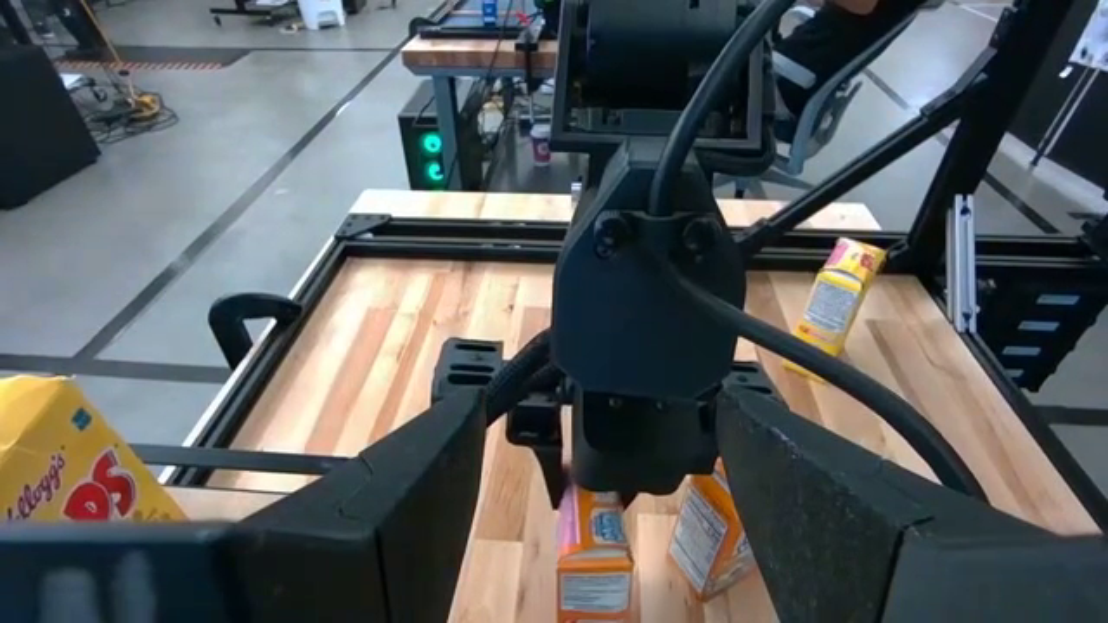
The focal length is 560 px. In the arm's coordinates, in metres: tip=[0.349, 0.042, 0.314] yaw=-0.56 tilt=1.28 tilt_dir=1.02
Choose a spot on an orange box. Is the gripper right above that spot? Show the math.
Orange box: at (594, 551)
Where the gripper would land: below the picture
Error right in the picture ≈ 0.002 m
Error up in the picture ≈ 0.083 m
Picture right, in the arm's axes = (cos(yaw), sin(yaw)) = (cos(-0.56), sin(-0.56)) = (0.847, -0.531)
Picture up, in the arm's axes = (-sin(yaw), cos(yaw)) = (0.531, 0.847)
Move = error right × picture right + error up × picture up = 0.002 × (0.847, -0.531) + 0.083 × (0.531, 0.847) = (0.046, 0.069) m
Goal = tip + move = (0.349, 0.042) + (0.046, 0.069) = (0.395, 0.111) m
Length of the move = √(0.046² + 0.069²) = 0.083 m
Lined up (within 0.02 m)? 0.083 ≥ 0.02, so no
